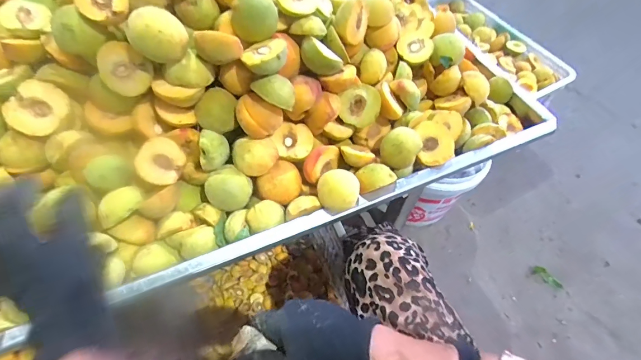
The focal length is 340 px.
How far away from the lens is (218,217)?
47.9 centimetres

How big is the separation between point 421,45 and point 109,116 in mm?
496

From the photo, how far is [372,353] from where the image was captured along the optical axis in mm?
320

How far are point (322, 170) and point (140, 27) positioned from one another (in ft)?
0.954

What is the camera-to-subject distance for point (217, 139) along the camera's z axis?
18.31 inches

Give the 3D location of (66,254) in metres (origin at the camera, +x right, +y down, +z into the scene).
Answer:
(-0.197, 0.057, 0.266)

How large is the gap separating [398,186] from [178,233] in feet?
1.048

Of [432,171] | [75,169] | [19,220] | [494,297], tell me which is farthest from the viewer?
[494,297]

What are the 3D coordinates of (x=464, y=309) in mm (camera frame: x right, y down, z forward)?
(376, 339, 898)

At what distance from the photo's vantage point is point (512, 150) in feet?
3.332

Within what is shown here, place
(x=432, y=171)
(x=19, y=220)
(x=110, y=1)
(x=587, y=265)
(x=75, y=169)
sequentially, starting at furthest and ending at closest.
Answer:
(x=587, y=265) → (x=432, y=171) → (x=75, y=169) → (x=110, y=1) → (x=19, y=220)

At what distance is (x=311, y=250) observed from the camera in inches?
35.35

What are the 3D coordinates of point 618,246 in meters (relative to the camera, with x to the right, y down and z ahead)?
(0.860, 0.193, 0.993)

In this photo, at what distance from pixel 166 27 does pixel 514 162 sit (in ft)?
3.304

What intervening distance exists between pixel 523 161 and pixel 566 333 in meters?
0.487

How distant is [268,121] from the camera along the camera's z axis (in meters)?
0.466

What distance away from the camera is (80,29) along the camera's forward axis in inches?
15.55

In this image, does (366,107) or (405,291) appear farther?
(366,107)

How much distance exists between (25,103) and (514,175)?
109.1 cm

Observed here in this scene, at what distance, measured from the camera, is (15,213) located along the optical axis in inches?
11.04

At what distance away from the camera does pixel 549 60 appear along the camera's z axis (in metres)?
0.943

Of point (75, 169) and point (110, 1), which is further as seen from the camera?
point (75, 169)
